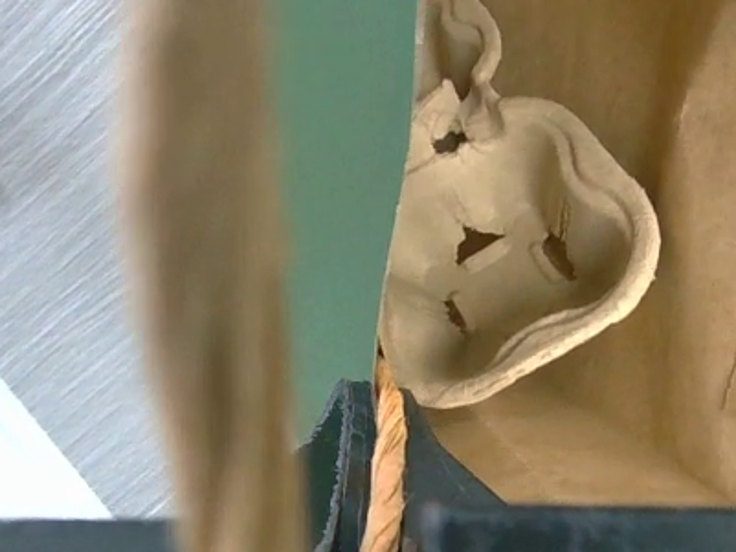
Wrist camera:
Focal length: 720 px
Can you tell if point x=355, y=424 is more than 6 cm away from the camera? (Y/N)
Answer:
Y.
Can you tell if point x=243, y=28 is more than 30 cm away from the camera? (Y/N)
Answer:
N.
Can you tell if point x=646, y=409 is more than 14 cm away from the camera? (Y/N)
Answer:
Y.
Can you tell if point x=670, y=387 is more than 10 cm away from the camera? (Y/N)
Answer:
Y.
